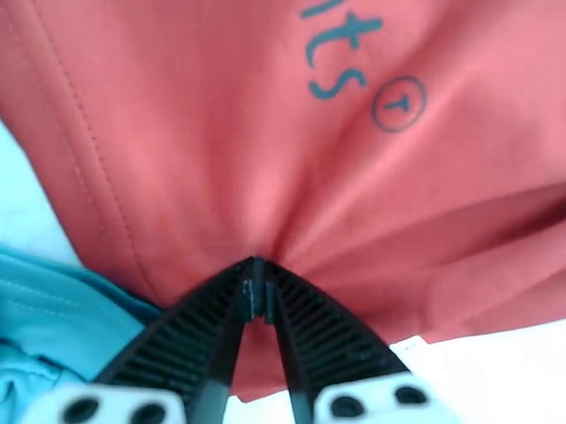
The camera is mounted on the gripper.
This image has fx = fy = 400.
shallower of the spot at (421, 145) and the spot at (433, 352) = spot at (421, 145)
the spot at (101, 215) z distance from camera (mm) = 113
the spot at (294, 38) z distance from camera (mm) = 99
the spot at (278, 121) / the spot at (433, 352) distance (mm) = 93
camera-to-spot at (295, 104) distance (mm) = 104
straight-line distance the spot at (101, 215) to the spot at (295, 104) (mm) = 62
